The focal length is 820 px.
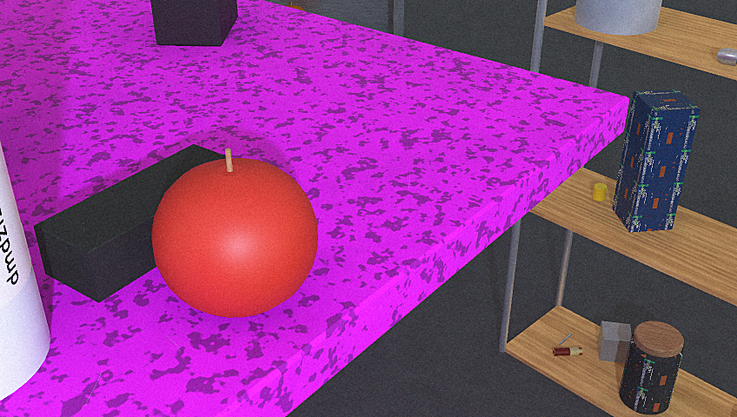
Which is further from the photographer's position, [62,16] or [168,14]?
[62,16]

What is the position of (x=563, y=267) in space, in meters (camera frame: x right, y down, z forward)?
(0.361, 0.109, 1.513)

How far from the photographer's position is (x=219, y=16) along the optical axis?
65.9 cm

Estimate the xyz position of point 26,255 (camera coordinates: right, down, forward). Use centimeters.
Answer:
(-13.9, 1.9, 33.3)

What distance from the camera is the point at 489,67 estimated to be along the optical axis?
63.7cm

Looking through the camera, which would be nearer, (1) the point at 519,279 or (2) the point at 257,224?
(2) the point at 257,224

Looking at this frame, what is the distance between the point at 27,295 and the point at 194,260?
0.224 feet

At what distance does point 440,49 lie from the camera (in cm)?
66.9

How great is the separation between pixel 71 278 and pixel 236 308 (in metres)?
0.093

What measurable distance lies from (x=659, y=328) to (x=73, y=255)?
1104mm

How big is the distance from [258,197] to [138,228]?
0.080m

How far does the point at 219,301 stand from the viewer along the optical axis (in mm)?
344

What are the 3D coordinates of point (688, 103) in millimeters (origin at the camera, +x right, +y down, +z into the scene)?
(450, -147, 1148)

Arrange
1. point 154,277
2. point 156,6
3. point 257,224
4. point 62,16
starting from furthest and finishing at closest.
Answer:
point 62,16, point 156,6, point 154,277, point 257,224

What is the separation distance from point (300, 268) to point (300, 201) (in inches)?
1.14

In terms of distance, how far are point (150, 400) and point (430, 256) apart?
6.29 inches

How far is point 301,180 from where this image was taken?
19.04 inches

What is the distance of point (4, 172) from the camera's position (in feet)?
1.025

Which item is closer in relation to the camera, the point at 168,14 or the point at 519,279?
the point at 168,14

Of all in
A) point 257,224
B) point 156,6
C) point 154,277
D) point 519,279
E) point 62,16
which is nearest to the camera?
point 257,224

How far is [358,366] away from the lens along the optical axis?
142.8cm

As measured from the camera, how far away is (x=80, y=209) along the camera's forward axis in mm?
399

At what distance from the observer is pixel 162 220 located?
0.347m
